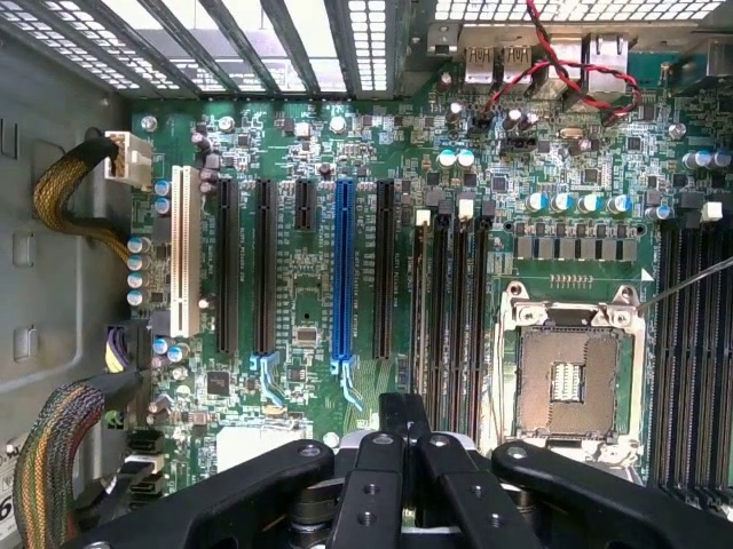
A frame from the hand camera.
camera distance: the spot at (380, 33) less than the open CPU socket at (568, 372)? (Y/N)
Y
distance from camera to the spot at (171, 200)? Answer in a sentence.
It's roughly 23.2 cm from the lens.
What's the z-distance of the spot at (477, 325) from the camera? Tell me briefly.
Roughly 22.7 cm from the viewpoint.
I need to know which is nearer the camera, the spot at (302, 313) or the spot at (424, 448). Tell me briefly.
Closer: the spot at (424, 448)
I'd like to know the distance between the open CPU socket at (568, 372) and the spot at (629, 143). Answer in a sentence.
I get 12.0 cm.
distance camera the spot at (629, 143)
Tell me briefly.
Maybe 22.4 cm.
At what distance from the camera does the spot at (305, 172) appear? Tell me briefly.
Depth: 23.4 cm.
